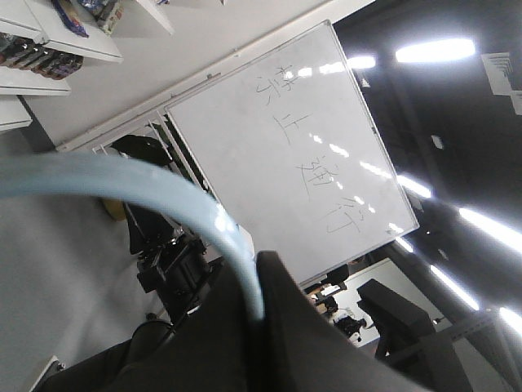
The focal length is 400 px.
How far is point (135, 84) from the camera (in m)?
2.223
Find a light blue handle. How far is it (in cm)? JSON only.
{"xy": [139, 183], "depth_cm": 7.8}
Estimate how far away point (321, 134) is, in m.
2.048
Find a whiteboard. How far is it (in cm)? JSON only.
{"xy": [280, 135], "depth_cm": 201.3}
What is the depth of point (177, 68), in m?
2.225
